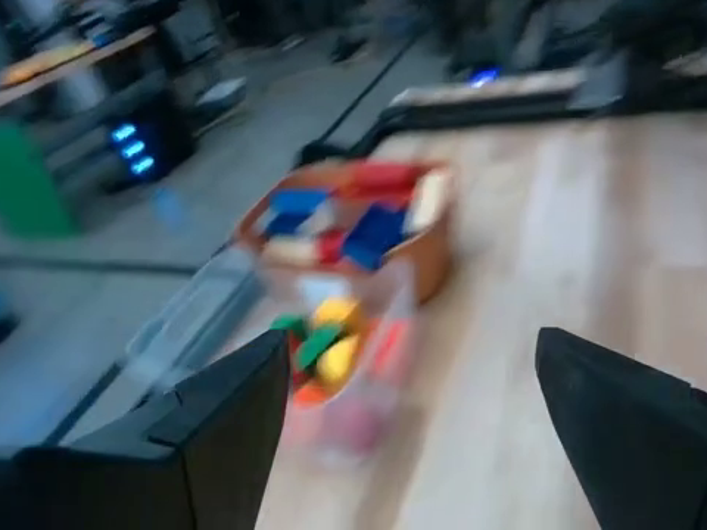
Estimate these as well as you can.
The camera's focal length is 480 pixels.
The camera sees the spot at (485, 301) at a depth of 41.7cm.
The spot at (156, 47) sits 415.5cm from the camera.
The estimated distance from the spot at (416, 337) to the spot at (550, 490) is 16.1cm.
